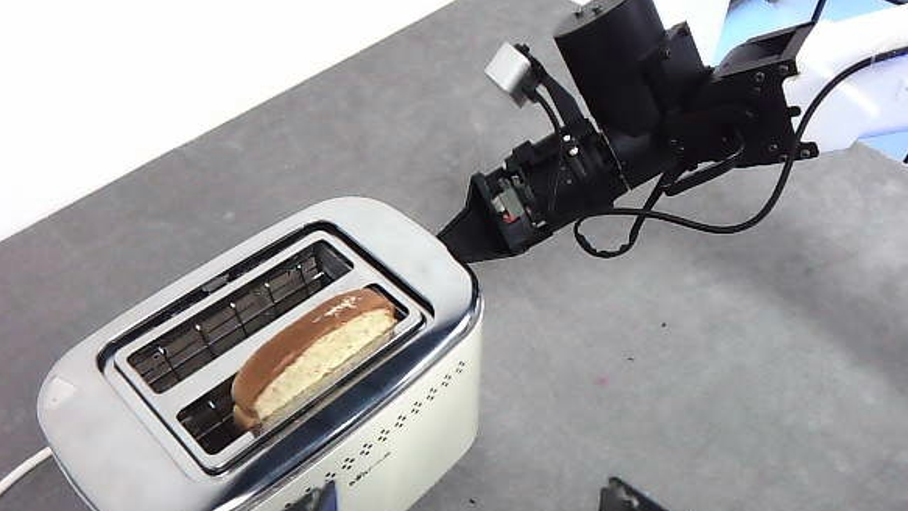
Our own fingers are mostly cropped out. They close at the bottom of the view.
**How much reach is still needed along the approach axis to get level with the toaster near (415, 398)?
(a) 0.521m
(b) 0.272m
(c) 1.904m
(d) 0.996m**
b

**Is the toaster near (415, 398) leftward or rightward of the gripper?
(a) left
(b) right**
a

**Moving forward 0.5m along where it's aimed, does the hand stay short of the bread near (312, 352)?
(a) No
(b) Yes**
a

**Must the jaws be moved left so they line up with the bread near (312, 352)?
(a) No
(b) Yes**
b

